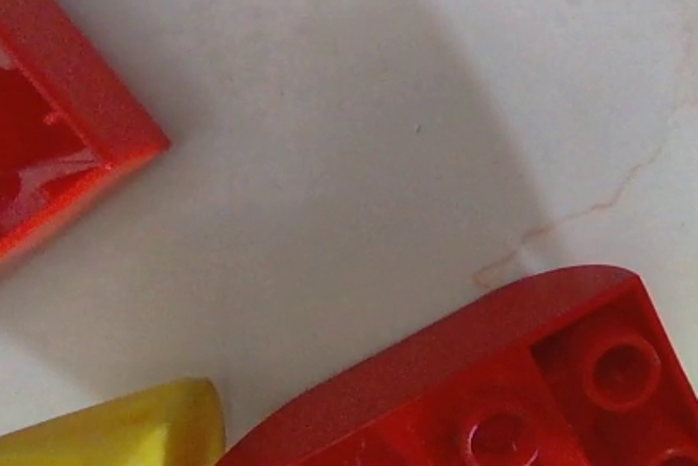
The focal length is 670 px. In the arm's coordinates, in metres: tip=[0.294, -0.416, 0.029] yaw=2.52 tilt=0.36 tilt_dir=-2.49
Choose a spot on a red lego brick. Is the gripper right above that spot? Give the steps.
Red lego brick: at (526, 434)
Where the gripper would land: (460, 414)
Gap right in the picture ≈ 0.005 m
Gap up in the picture ≈ 0.006 m, ignoring height (the point only appears below the landing spot because of the viewpoint)
Picture right, in the arm's axes = (cos(yaw), sin(yaw)) = (cos(2.52), sin(2.52)) = (-0.813, 0.582)
Picture up, in the arm's axes = (-sin(yaw), cos(yaw)) = (-0.582, -0.813)
Move = gap right · picture right + gap up · picture up = 0.005 · (-0.813, 0.582) + 0.006 · (-0.582, -0.813) = (-0.008, -0.002) m
Target = tip + move = (0.294, -0.416) + (-0.008, -0.002) = (0.286, -0.418) m
Distance to move = √((-0.008)² + (-0.002)²) = 0.008 m
Lined up (within 0.02 m)? 0.008 < 0.02, so yes
